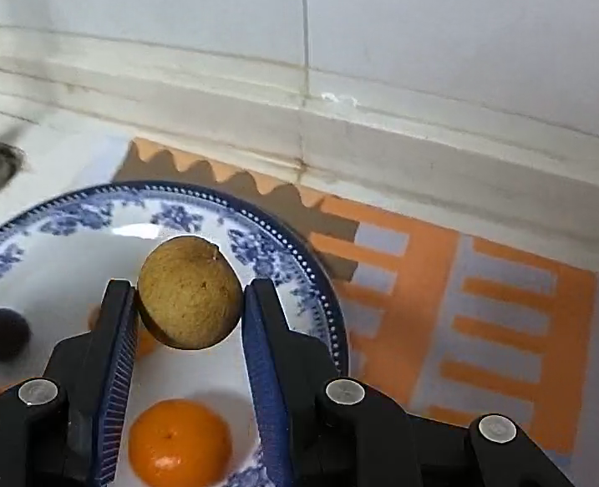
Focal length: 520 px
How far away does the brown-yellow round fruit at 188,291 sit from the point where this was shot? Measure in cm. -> 11 cm
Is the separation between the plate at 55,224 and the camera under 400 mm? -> Yes
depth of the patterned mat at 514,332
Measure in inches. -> 10 in
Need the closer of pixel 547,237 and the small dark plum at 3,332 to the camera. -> The small dark plum at 3,332
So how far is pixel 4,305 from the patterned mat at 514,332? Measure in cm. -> 26 cm
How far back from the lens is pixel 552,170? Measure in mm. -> 256 mm
